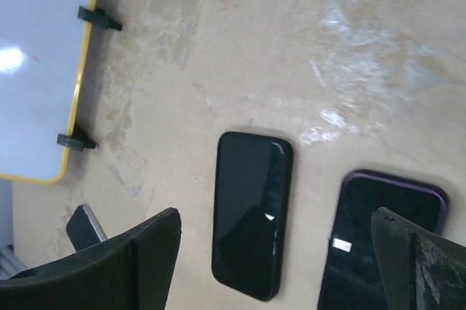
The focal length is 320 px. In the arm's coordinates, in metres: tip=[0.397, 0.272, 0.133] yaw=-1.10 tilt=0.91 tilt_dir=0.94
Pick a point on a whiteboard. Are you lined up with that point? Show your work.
Whiteboard: at (13, 95)
Where the gripper would land if lowered straight down: (349, 187)
Gap right in the picture ≈ -0.366 m
Gap up in the picture ≈ 0.088 m
Picture right, in the arm's axes = (cos(yaw), sin(yaw)) = (cos(-1.10), sin(-1.10)) = (0.454, -0.891)
Picture up, in the arm's axes = (-sin(yaw), cos(yaw)) = (0.891, 0.454)
Move = gap right × picture right + gap up × picture up = -0.366 × (0.454, -0.891) + 0.088 × (0.891, 0.454) = (-0.088, 0.366) m
Target = tip + move = (0.397, 0.272) + (-0.088, 0.366) = (0.309, 0.638) m
Distance to move = √((-0.088)² + 0.366²) = 0.376 m
Lined up (within 0.02 m)? 0.376 ≥ 0.02, so no
